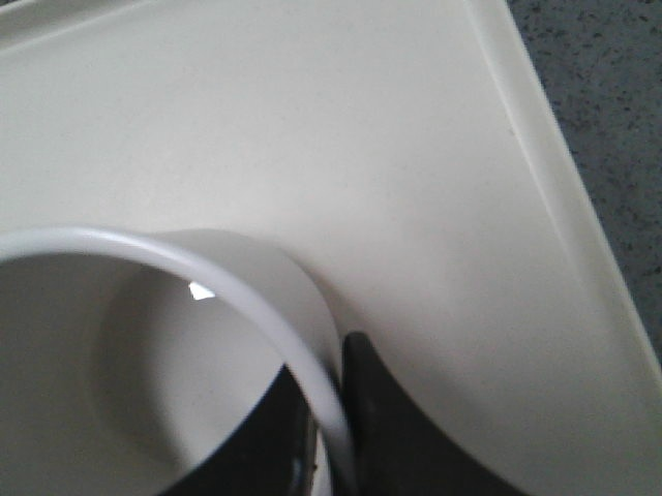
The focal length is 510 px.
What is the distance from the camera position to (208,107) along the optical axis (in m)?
0.19

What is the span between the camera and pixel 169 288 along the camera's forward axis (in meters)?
0.17

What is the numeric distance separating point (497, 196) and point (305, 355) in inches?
4.74

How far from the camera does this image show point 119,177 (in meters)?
0.19

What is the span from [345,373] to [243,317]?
0.09m

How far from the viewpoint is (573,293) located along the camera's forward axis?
0.577 feet

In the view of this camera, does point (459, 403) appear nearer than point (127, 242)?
No

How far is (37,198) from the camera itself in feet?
0.64

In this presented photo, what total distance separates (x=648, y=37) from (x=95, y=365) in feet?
0.73

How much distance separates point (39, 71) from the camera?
200 millimetres

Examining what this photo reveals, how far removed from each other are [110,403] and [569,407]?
0.15m

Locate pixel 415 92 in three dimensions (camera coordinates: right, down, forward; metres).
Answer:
(0.032, -0.053, 0.189)

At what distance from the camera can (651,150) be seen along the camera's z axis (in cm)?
18.3

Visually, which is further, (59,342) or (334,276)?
(334,276)

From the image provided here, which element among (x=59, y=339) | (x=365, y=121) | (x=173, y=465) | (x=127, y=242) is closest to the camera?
(x=127, y=242)

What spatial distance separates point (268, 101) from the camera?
0.19 m

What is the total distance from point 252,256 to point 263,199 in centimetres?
2.4

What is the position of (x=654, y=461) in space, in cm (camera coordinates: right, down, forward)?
(10.6, 7.3, 16.6)

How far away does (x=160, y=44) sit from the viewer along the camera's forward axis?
0.20 m

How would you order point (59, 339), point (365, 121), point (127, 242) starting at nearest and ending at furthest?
point (127, 242)
point (59, 339)
point (365, 121)

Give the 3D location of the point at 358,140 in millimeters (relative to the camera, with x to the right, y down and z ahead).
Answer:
(11, -36, 189)

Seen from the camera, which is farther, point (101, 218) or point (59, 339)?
point (101, 218)

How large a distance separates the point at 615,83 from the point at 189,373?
18.4 cm
